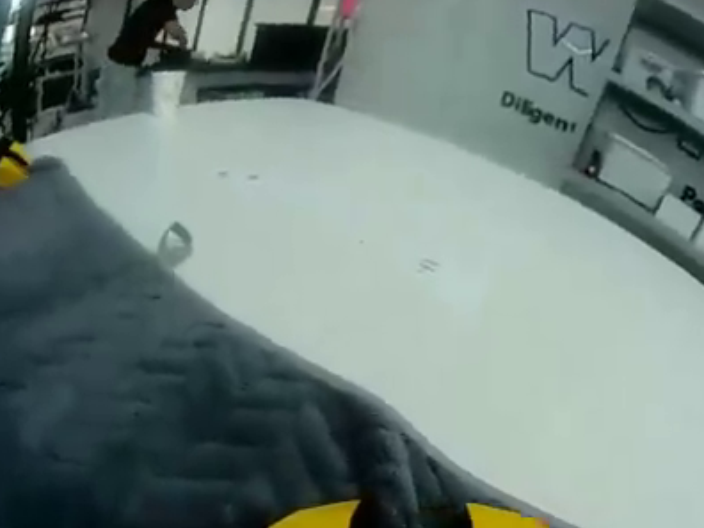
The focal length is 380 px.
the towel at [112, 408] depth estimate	0.122 meters
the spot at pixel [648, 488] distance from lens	0.129 meters
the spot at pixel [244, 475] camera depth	0.112 meters
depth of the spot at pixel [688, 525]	0.105 meters
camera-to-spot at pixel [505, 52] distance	2.013 meters
